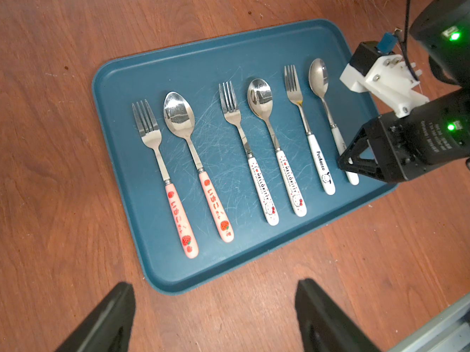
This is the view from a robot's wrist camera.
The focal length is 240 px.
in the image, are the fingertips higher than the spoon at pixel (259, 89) No.
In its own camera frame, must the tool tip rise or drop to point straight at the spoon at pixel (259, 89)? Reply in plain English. Up, in its own frame.
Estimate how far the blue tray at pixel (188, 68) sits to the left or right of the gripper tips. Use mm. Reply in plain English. Maybe 40 mm to the left.
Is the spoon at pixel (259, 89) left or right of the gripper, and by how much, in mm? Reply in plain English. Best guess: 55 mm to the right.
